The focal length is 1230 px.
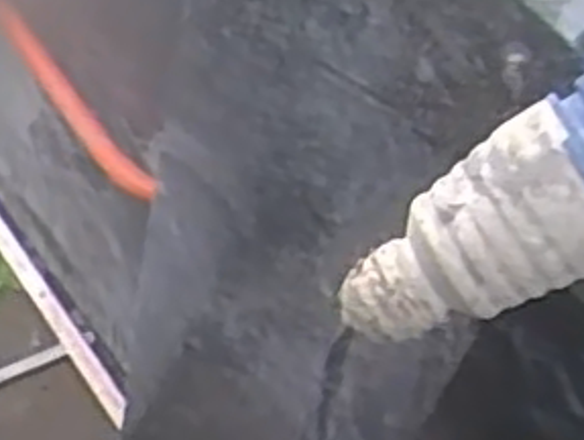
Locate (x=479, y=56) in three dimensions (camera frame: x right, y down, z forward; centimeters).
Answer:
(5.9, -5.2, 38.8)

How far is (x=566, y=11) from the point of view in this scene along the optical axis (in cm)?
35.9

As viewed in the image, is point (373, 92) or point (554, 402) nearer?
point (373, 92)

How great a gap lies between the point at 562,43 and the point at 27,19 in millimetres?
644

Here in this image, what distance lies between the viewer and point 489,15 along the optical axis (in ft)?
1.233

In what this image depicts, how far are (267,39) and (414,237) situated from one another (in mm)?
170

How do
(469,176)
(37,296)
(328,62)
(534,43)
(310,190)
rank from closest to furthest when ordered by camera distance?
(469,176) < (534,43) < (328,62) < (310,190) < (37,296)

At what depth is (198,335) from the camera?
26.41 inches

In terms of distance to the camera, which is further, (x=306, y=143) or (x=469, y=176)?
(x=306, y=143)

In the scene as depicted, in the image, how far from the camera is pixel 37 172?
1.315 meters

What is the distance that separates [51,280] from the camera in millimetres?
1497

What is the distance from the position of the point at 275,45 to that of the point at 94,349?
1.063m

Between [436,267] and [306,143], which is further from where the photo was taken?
[306,143]

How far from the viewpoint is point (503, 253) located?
32.7 cm

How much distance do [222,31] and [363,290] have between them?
20.0 cm

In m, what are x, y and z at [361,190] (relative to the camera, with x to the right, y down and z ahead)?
(0.027, -0.012, 0.483)

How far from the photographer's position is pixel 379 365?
1.672 ft

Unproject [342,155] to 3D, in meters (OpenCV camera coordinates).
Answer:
(0.020, -0.025, 0.482)

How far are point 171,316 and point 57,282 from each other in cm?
81.9

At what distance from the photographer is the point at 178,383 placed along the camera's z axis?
2.420 ft

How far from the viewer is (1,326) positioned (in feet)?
4.970

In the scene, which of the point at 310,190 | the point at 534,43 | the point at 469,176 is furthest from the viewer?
the point at 310,190

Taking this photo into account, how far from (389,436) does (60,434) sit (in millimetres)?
975
